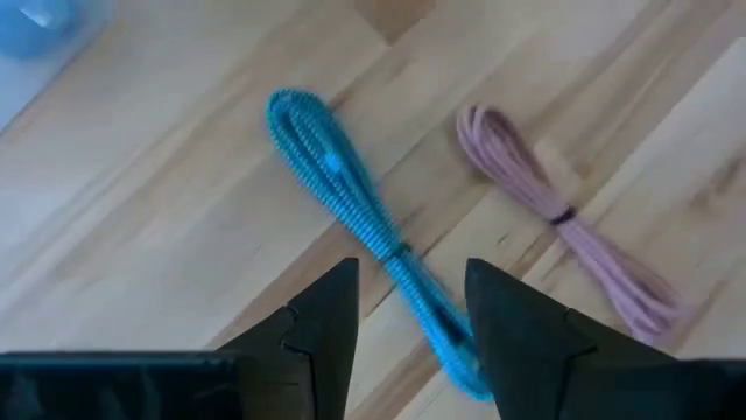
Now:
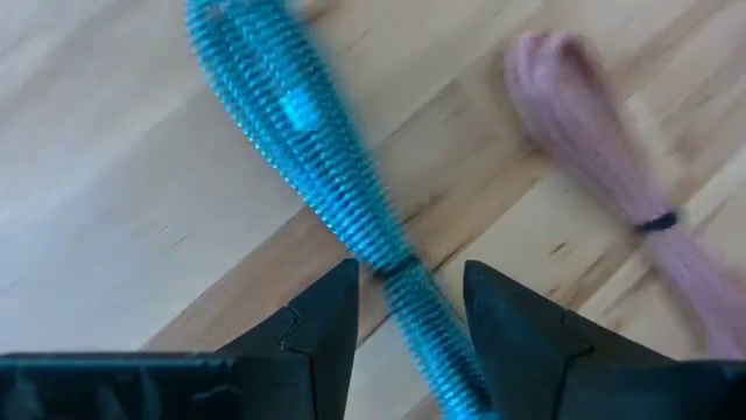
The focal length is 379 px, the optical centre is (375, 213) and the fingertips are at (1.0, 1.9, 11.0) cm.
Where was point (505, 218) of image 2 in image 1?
[466, 220]
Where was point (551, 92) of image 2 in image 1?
[484, 142]
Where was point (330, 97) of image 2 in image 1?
[350, 153]
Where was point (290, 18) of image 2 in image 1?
[326, 108]
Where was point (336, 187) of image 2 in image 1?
[357, 205]
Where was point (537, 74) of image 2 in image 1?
[474, 131]
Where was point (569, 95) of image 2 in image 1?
[497, 142]
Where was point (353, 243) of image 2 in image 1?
[367, 240]
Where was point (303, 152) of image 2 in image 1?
[338, 186]
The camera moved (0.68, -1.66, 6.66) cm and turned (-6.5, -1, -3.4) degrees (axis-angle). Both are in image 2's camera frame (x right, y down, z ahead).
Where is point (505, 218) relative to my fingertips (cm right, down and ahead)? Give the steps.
Same point in image 1: (466, 220)
Lens distortion: small
With the camera's turn undone = (466, 220) rotated by (6.5, 1, 3.4) degrees = (474, 182)
Parallax in y = 182 - 218 = -36 px
Pixels from centre = 182 - 213 = -31 px
Depth = (focal length * move down - pixels from centre * move ahead) / parallax = (379 * (-1.66) - (-31) * 6.66) / (-36) = (-629.14 - (-206.46)) / (-36) = -422.68 / (-36) = 11.7 cm
Right of the camera = (x - centre x) * depth / focal length = (505 - 375) * 11.7 / 379 = 4.0 cm
Down from the camera = (y - centre y) * depth / focal length = (218 - 213) * 11.7 / 379 = 0.2 cm
Offset = (right, down, depth) - fingertips = (4.0, 0.2, 11.7) - (1.0, 1.9, 11.0) = (3.0, -1.7, 0.7) cm
Between the fingers? maybe
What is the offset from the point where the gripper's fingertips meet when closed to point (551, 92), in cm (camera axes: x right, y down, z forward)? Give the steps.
Same point in image 1: (484, 142)
Lens distortion: small
With the camera's turn undone = (484, 142) rotated by (6.5, 1, 3.4) degrees = (500, 103)
Parallax in x = 500 - 551 = -51 px
Pixels from centre = 500 - 375 = 125 px
Depth = (focal length * move right - pixels from centre * move ahead) / parallax = (379 * 0.68 - 125 * 6.66) / (-51) = (257.72 - 832.5) / (-51) = -574.78 / (-51) = 11.3 cm
Right of the camera = (x - centre x) * depth / focal length = (551 - 375) * 11.3 / 379 = 5.2 cm
Down from the camera = (y - centre y) * depth / focal length = (92 - 213) * 11.3 / 379 = -3.6 cm
Offset = (right, down, depth) - fingertips = (5.2, -3.6, 11.3) - (1.0, 1.9, 11.0) = (4.2, -5.5, 0.3) cm
Between the fingers? no
